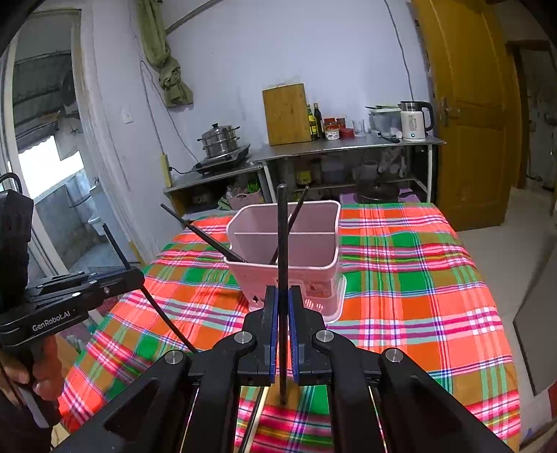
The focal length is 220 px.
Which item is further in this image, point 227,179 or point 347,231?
point 227,179

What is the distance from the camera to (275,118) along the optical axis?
1514mm

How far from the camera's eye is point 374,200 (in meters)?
1.273

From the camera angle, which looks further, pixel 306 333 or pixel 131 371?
pixel 131 371

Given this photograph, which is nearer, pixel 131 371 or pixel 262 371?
pixel 262 371

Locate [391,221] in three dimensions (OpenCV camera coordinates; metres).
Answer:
(0.265, -0.015, 0.478)

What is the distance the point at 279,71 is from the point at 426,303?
1.672 meters

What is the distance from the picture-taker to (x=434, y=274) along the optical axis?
0.965ft

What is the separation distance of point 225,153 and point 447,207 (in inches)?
62.33

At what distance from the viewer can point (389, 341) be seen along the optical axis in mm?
231

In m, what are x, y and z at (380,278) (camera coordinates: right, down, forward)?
(0.164, 0.083, 0.327)

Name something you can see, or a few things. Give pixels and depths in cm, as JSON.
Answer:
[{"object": "stacked metal steamer", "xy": [221, 138], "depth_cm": 136.8}, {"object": "bamboo cutting board", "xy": [286, 115], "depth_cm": 147.4}, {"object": "straight dark chopstick", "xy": [282, 247], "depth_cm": 10.6}, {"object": "pink holder", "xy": [304, 254], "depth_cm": 28.9}]

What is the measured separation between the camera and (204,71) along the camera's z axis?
4.599 ft

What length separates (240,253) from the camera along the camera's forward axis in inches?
12.54

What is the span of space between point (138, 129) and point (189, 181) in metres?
0.537

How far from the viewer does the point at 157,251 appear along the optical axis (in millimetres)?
1398

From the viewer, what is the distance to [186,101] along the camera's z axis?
149.8 cm

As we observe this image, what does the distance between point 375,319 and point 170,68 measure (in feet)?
6.439
